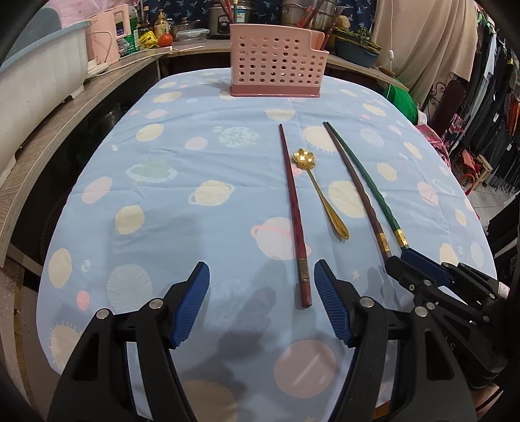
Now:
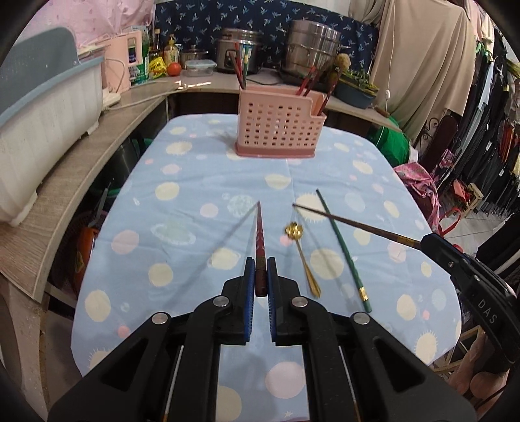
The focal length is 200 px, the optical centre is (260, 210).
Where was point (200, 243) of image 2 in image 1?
[182, 178]
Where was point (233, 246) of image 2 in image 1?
[225, 178]
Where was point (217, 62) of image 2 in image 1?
[210, 29]
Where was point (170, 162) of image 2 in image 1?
[156, 109]
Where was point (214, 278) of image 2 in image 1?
[199, 218]
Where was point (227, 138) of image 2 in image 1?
[221, 84]
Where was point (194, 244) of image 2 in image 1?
[175, 179]
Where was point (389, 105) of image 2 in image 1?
[394, 67]
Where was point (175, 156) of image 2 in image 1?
[163, 104]
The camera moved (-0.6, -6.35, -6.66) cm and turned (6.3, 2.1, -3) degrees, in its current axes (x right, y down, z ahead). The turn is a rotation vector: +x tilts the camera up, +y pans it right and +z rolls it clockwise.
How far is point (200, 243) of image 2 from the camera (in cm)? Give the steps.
Match in image 1: (182, 178)
Lens distortion: too large to triangulate
Depth ≈ 26.8 cm
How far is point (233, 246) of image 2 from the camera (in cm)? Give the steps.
Match in image 1: (225, 178)
Lens distortion: small
Corrected for the turn = (225, 178) rotated by (-6.3, -2.1, 3) degrees = (219, 198)
Parallax in y = 198 - 246 = -48 px
Pixels from centre = 198 - 210 = -12 px
Depth = (focal length · move down - pixels from centre · move ahead) / parallax = (200 · (-6.35) - (-12) · (-6.66)) / (-48) = (-1270 - 79.92) / (-48) = -1349.92 / (-48) = 28.1 cm
